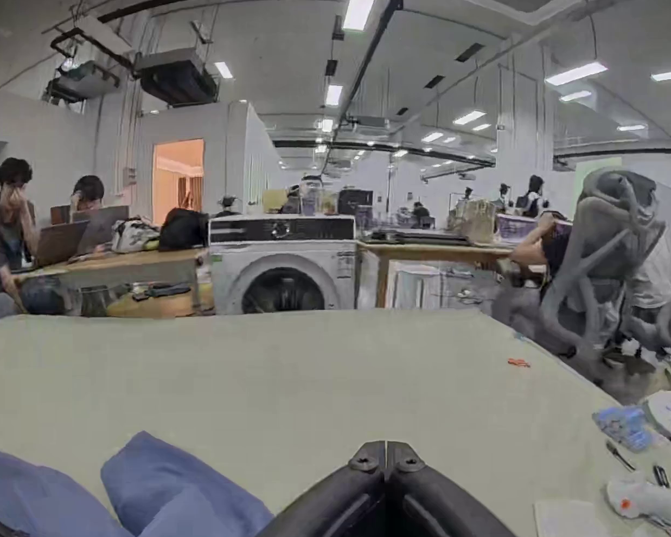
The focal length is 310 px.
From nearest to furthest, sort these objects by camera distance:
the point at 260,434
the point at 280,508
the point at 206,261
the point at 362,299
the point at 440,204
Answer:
the point at 280,508, the point at 260,434, the point at 206,261, the point at 362,299, the point at 440,204

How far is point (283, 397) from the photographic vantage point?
0.476m

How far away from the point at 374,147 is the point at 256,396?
806.7 centimetres

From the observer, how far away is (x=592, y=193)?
0.772 m

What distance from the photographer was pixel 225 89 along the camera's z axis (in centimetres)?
715.4

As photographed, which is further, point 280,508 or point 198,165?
point 198,165

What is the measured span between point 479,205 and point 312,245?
73.7cm

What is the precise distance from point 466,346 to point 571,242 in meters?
0.607

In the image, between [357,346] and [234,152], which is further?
[234,152]

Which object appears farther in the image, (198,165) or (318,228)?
(198,165)

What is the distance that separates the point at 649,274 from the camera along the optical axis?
1025 millimetres

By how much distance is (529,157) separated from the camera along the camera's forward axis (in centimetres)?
519.7

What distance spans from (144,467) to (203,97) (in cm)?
640.4

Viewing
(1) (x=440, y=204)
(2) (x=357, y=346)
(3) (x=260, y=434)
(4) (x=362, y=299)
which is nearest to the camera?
(3) (x=260, y=434)

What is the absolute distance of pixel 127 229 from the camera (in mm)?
1142

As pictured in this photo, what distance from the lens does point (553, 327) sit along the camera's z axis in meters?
0.981

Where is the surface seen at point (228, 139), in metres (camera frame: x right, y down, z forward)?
(-2.128, -2.526, 5.551)

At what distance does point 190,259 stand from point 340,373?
2.423 ft

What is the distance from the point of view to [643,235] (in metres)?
0.700

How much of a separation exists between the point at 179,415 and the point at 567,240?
1.255 m

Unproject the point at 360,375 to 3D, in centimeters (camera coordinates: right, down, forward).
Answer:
(4.5, 19.8, 55.1)

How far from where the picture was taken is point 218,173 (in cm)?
563.6

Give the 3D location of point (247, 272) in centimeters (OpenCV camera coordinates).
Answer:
(-35.0, 0.8, 120.0)
